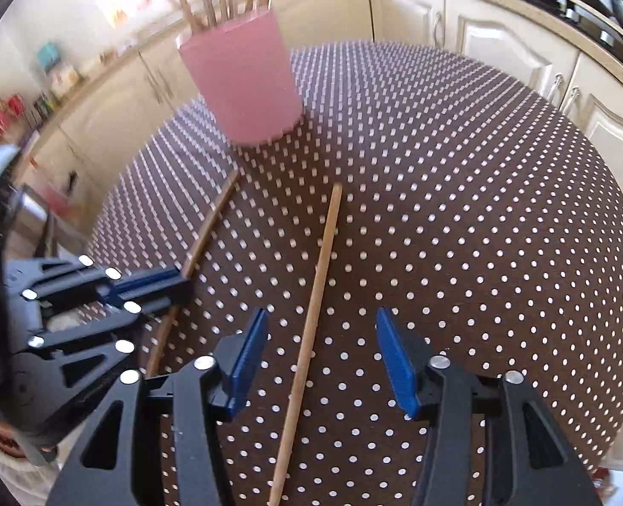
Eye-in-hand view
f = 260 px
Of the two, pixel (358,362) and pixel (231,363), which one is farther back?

Pixel (358,362)

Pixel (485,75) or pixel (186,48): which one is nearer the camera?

Pixel (186,48)

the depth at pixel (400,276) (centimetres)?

13.8 cm

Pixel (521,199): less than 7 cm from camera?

No

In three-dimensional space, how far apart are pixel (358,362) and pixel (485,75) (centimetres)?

32.7 cm

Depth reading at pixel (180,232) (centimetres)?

18.5 cm

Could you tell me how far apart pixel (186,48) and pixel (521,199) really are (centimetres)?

25.5 cm

